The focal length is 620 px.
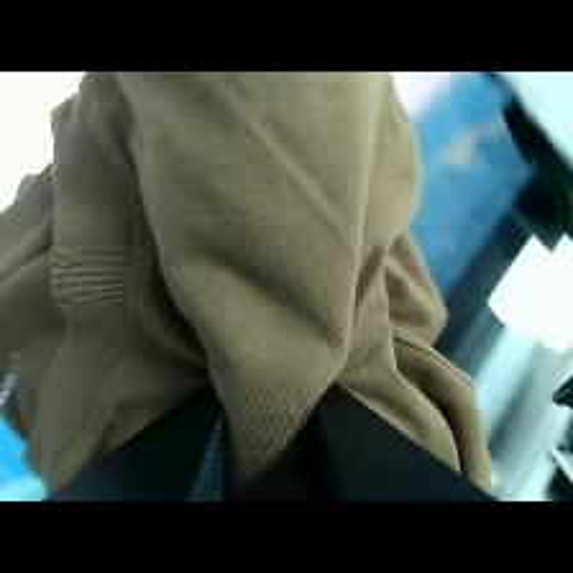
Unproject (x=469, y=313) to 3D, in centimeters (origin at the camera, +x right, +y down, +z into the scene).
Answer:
(18.5, 1.5, 56.3)

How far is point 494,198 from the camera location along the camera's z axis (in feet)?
1.97

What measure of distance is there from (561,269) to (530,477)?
221mm

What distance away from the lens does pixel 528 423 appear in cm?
57.5

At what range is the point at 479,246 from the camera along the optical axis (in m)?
0.58

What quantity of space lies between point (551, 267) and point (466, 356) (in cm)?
16.0

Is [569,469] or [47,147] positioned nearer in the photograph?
[47,147]

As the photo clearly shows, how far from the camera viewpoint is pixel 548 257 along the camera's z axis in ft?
2.07

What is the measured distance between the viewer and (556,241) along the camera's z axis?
0.64 metres

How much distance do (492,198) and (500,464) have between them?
0.25 meters

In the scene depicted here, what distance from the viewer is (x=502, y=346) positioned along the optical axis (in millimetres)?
575

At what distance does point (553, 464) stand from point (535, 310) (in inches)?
5.77

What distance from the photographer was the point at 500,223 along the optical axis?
600 millimetres

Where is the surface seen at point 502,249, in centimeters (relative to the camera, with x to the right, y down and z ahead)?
(23.0, -4.6, 59.9)

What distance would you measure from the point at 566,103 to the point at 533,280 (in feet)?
0.56

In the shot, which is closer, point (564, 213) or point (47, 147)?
point (47, 147)

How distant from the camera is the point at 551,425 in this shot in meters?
0.57

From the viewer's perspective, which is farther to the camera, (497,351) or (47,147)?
(497,351)

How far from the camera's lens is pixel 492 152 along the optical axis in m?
0.60

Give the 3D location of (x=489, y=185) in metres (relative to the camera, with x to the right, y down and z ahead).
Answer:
(0.217, -0.108, 0.599)

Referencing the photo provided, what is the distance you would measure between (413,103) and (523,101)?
0.12 m
